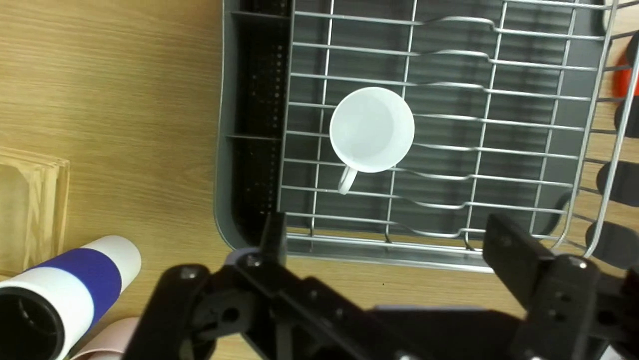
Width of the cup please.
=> 0.07 metres
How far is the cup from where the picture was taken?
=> 0.32 metres
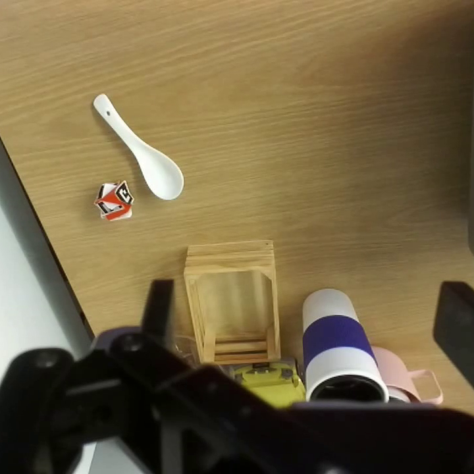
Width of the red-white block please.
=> 0.05 metres
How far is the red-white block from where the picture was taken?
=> 0.57 metres
